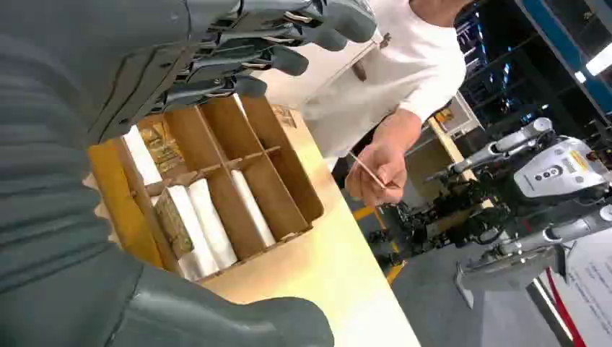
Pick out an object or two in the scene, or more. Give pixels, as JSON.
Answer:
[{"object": "box", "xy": [292, 177]}, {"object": "thin card", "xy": [368, 171]}]

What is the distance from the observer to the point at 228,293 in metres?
0.398

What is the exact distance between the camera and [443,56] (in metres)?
0.682
